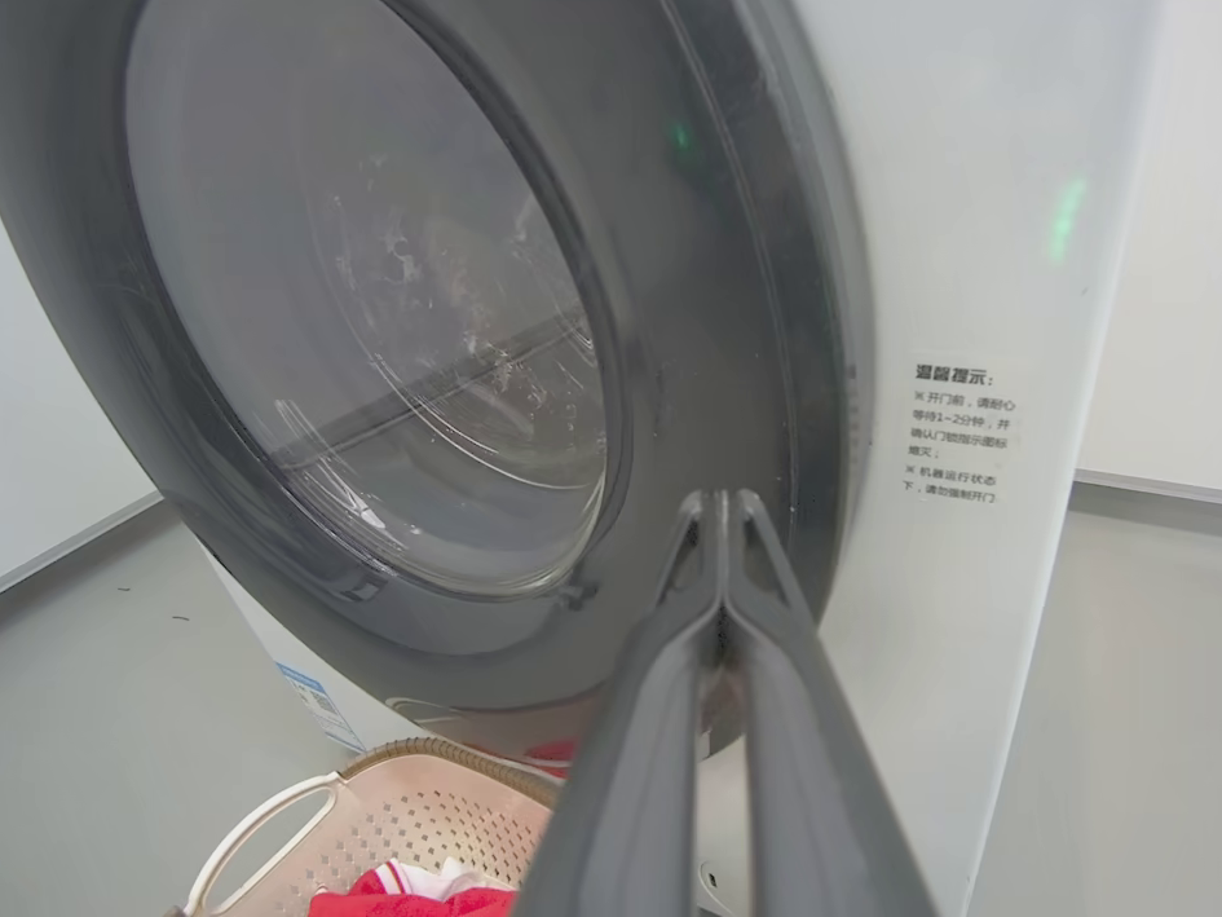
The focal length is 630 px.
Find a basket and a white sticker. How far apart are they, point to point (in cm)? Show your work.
Basket: pixel (429, 802), depth ≈ 48.8 cm
White sticker: pixel (964, 401), depth ≈ 19.5 cm
Offset in the image plane ≈ 39.5 cm
Depth offset = 48.8 - 19.5 = 29.3 cm
Total distance = √(offset in the image plane² + depth offset²) = √(39.5² + 29.3²) = 49.2 cm
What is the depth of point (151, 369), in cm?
35.0
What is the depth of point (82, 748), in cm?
68.5
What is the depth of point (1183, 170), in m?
0.588
